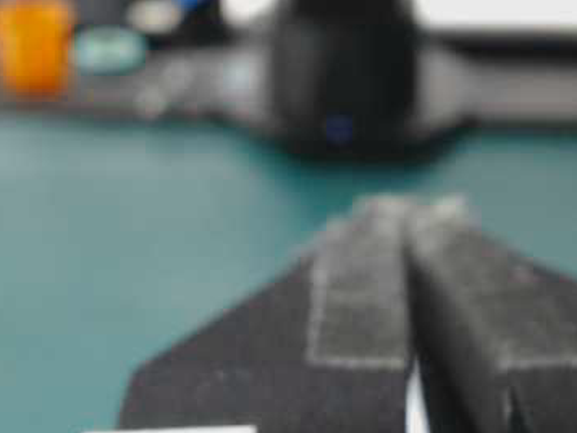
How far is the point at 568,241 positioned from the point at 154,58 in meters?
0.42

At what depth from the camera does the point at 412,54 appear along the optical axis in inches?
31.43

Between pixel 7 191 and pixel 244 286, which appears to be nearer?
pixel 244 286

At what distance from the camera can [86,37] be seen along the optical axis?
3.230ft

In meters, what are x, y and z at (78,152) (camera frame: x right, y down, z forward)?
(-0.157, -0.048, 0.789)

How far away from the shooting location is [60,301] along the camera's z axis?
63.4cm

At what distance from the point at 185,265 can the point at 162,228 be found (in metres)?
0.05

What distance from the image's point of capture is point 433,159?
2.581ft

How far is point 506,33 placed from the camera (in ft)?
3.16

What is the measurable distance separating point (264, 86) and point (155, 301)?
271 millimetres

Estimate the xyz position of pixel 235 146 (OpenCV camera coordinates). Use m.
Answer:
(-0.041, -0.054, 0.800)

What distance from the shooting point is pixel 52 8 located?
865 millimetres

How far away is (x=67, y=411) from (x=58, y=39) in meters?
0.41

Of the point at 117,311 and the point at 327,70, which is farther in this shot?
the point at 327,70

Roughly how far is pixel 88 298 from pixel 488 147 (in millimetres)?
336

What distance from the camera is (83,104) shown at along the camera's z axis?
0.85 metres

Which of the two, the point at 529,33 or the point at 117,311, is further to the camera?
the point at 529,33

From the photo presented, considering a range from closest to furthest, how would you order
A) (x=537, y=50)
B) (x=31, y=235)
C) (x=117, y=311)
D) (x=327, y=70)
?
(x=117, y=311) < (x=31, y=235) < (x=327, y=70) < (x=537, y=50)

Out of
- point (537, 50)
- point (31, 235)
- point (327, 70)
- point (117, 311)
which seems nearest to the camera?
point (117, 311)

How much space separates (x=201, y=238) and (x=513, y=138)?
274 mm

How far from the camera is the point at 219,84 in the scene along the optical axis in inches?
34.75

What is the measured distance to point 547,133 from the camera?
32.51 inches

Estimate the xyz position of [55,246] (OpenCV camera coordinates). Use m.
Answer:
(-0.150, 0.019, 0.684)
